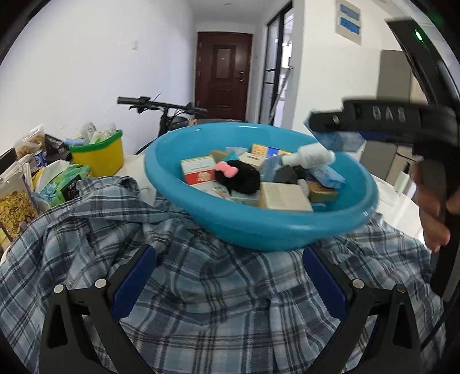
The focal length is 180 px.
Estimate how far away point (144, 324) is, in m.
0.11
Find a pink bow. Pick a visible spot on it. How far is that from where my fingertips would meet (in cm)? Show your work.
Where the fingertips would meet: pixel (229, 240), depth ≈ 13.1 cm
Pink bow: pixel (229, 170), depth ≈ 24.3 cm
Ahead = object depth - fingertip depth = 24.3 - 13.1 = 11.2 cm
Right of the fingertips ≈ 0.0 cm
Down from the fingertips ≈ -6.8 cm
Total distance = √(ahead² + right² + down²) = √(11.2² + 0.0² + (-6.8)²) = 13.1 cm
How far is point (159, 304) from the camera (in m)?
0.13
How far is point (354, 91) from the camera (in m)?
1.16
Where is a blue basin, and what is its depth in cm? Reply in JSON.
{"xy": [245, 226], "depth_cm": 11.7}
